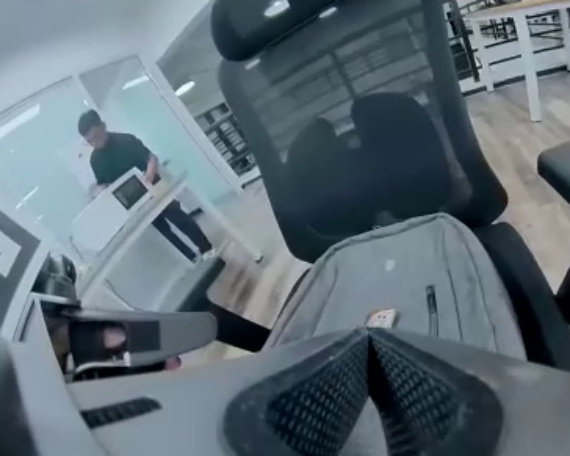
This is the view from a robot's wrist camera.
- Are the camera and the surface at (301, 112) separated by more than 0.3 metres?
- yes
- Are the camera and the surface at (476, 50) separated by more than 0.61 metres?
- yes
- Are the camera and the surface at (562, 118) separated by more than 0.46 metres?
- yes
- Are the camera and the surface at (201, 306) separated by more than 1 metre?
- no
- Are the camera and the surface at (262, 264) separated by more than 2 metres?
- no
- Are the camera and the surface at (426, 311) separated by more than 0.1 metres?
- yes
